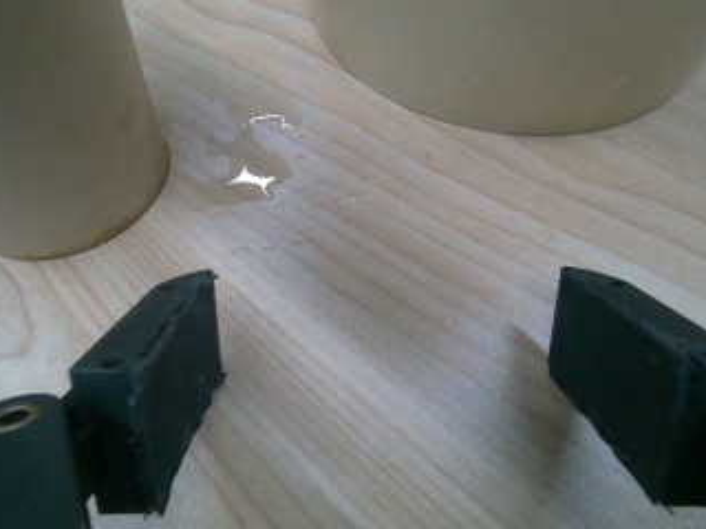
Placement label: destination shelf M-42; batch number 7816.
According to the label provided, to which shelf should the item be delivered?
The item should be delivered to shelf M-42.

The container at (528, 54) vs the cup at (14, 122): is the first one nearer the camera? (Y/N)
N

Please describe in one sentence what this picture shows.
Two dark gripper jaws are held open above a light wood-grain surface, with a small spill of clear liquid and the lower parts of two beige, rounded objects beyond them.

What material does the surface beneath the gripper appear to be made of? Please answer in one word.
Wood

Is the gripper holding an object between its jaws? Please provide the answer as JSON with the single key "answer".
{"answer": "no"}

